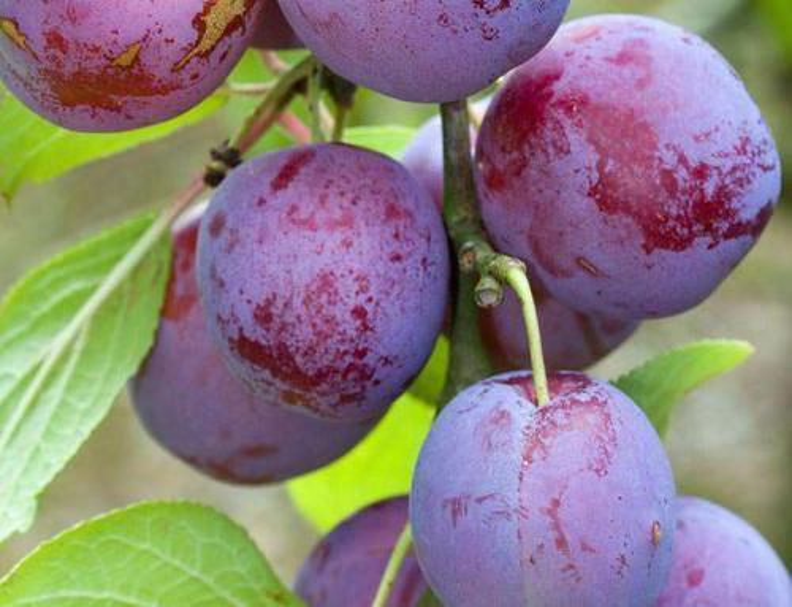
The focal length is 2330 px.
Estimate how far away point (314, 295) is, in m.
0.326
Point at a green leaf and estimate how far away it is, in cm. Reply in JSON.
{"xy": [366, 468], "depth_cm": 45.3}
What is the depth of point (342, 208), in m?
0.329
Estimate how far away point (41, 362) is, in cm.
38.0
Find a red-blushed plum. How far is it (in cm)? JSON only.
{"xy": [626, 167], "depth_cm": 32.4}
